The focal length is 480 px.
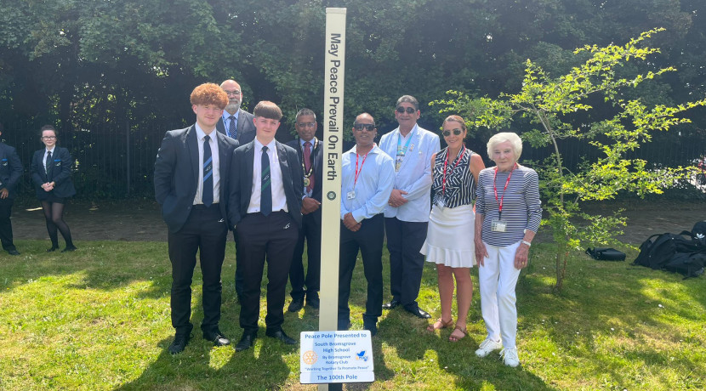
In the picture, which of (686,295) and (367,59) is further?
(367,59)

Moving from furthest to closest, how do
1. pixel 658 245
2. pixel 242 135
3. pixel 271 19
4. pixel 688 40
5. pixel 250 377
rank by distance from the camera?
1. pixel 688 40
2. pixel 271 19
3. pixel 658 245
4. pixel 242 135
5. pixel 250 377

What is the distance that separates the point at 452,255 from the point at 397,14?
783 centimetres

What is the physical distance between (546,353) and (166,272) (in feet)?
15.8

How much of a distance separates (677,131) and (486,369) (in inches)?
594

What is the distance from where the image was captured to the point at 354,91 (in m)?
10.7

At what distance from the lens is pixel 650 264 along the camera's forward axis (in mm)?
7141

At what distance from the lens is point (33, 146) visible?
13.3m

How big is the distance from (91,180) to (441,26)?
34.4 ft

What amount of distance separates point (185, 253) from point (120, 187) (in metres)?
11.3

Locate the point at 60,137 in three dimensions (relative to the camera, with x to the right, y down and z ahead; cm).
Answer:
(-814, -162, 1342)

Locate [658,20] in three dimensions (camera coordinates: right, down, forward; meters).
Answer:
(7.70, -4.40, 12.12)

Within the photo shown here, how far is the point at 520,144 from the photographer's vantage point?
4.06 metres

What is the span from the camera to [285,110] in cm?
1055

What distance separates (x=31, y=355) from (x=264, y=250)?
2.06 meters

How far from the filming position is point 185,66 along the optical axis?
12.4 metres

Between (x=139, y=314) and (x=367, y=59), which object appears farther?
(x=367, y=59)

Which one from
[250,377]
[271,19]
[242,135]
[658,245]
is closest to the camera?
[250,377]

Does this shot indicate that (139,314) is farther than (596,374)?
Yes

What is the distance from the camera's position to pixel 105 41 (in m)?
9.76

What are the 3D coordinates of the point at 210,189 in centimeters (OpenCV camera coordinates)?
(-114, -5, 386)

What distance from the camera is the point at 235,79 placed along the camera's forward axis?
10125 mm

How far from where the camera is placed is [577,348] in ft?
13.9
